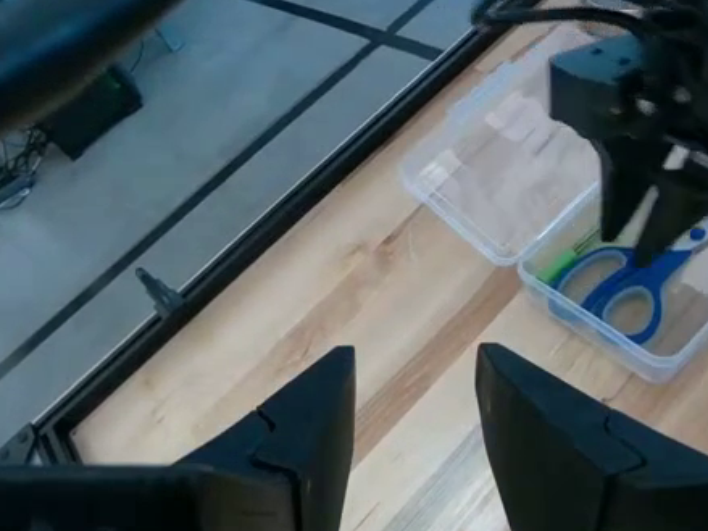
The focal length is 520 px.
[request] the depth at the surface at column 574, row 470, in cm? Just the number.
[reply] 6.4
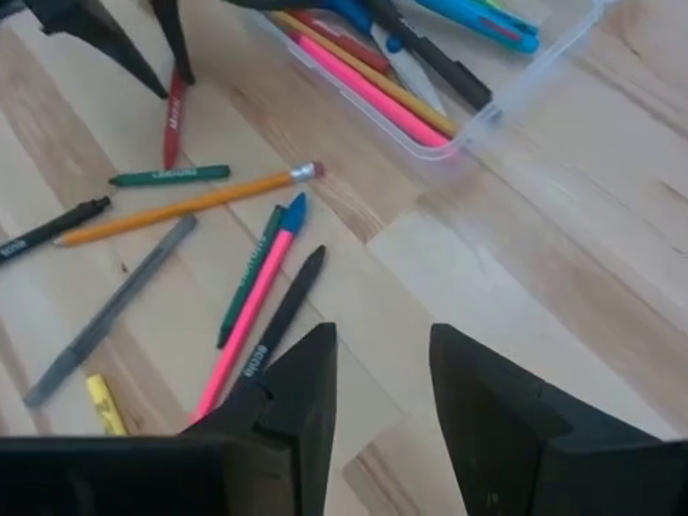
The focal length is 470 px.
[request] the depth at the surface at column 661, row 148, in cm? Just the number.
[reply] 24.0
